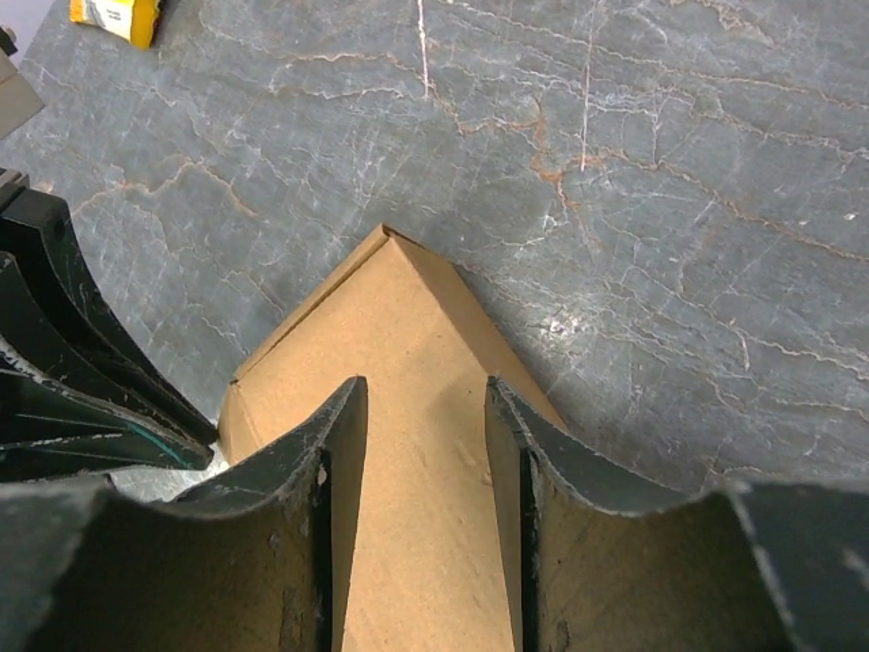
Report the distance the box at (397,319) lies ahead of the fingertips along the gripper's heading. (Unit: cm) Leave out the unit.

3.7

